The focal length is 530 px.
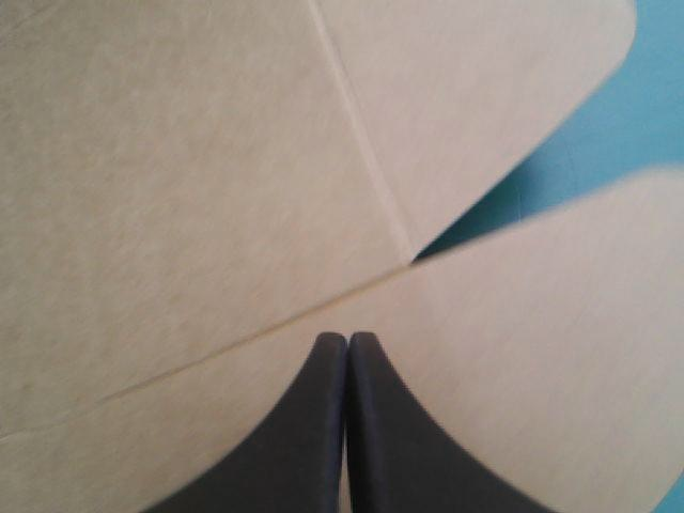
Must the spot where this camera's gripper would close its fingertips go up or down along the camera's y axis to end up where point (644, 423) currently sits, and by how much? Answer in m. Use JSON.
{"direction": "down", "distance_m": 0.036}

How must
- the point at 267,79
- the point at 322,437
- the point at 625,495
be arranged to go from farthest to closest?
the point at 267,79
the point at 625,495
the point at 322,437

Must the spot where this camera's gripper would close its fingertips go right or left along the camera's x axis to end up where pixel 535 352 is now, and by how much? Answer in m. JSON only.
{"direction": "right", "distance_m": 0.072}

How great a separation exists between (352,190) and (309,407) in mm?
152

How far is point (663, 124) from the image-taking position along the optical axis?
0.763ft

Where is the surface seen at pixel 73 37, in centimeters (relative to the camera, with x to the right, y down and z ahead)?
(-13.5, -9.8, 26.9)

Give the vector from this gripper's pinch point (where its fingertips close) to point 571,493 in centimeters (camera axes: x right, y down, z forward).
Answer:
(7.8, 5.8, 6.0)

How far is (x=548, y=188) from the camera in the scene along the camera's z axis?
229mm

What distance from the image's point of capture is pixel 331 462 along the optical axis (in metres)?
0.071

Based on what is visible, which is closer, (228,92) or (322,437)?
(322,437)

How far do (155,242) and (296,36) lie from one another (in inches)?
4.61

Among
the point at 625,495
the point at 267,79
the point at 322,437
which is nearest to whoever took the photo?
the point at 322,437

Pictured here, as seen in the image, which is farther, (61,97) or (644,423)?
(61,97)

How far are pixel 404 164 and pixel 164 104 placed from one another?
11.9cm

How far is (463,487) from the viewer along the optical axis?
0.212ft

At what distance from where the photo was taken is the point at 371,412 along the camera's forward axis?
0.279 feet

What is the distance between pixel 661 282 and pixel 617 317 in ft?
0.073

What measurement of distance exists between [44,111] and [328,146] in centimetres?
14.4

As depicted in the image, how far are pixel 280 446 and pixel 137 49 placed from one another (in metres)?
0.242

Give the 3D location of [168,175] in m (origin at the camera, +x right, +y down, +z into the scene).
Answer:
(-0.080, -0.026, 0.245)

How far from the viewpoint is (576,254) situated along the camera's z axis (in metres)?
0.211

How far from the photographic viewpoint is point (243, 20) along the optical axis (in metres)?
0.260

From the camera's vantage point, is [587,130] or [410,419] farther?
[587,130]

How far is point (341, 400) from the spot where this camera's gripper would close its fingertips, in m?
0.030

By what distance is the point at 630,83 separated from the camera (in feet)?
0.790

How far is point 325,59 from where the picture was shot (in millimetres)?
250

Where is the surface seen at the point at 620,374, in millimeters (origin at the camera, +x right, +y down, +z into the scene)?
(102, 52, 195)
